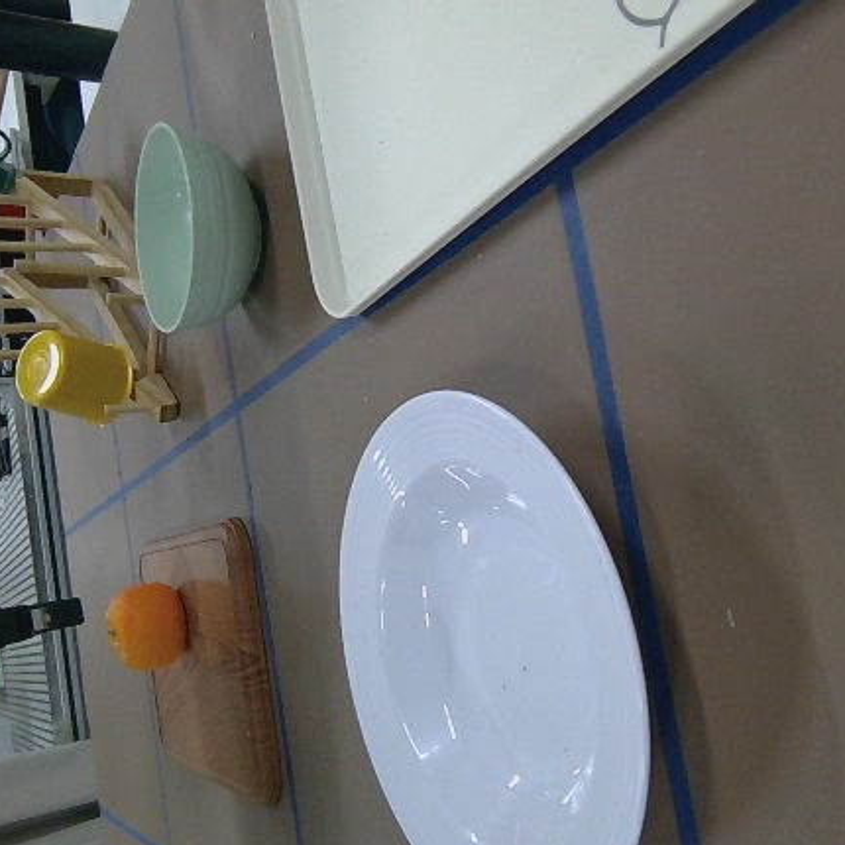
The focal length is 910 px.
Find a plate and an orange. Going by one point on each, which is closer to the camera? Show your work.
Plate: pixel (488, 627), depth ≈ 40.6 cm
Orange: pixel (146, 618), depth ≈ 76.2 cm
Depths: 40.6 < 76.2
Closer: plate
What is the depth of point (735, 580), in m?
0.297
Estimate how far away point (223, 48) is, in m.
0.631
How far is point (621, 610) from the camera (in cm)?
29.0
